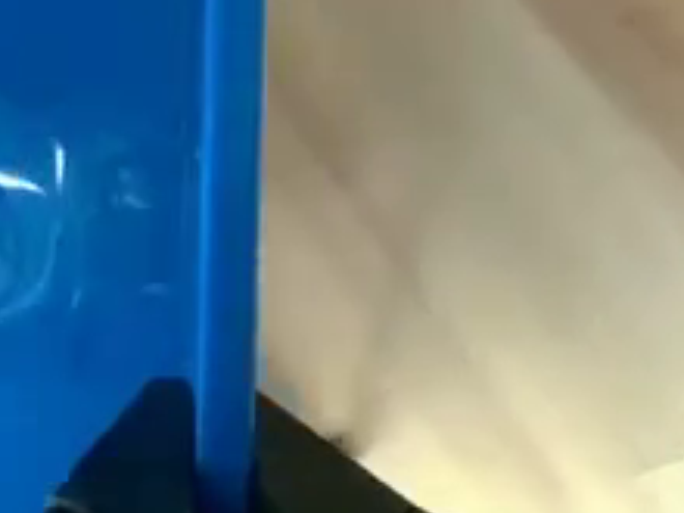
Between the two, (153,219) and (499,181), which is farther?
(499,181)

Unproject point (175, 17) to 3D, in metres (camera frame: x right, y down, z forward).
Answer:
(-0.029, -0.042, 0.173)

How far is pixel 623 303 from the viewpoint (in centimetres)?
29.4

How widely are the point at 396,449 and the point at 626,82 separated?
0.422ft

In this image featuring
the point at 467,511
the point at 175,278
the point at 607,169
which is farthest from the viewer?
the point at 467,511

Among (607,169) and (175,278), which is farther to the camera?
(607,169)

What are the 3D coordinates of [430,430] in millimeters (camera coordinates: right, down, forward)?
(25, 54, 322)

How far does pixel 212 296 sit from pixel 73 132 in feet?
0.309

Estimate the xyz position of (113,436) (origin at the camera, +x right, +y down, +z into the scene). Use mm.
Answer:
(-20, 16, 86)

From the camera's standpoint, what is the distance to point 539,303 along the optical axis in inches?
11.85

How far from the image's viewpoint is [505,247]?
0.979 feet

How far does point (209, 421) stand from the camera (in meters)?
0.088

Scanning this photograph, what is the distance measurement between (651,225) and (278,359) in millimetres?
117

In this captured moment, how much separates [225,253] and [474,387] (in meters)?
0.233

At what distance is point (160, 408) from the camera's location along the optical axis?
9.5cm

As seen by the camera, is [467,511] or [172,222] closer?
[172,222]

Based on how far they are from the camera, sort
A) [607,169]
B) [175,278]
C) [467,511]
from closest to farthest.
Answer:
[175,278]
[607,169]
[467,511]

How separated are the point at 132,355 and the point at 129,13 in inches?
2.36

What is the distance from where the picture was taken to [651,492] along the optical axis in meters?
0.308

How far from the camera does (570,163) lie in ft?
0.941

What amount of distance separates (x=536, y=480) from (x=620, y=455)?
0.025m

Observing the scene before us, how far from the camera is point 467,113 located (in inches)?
11.44

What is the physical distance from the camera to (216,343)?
8.9cm
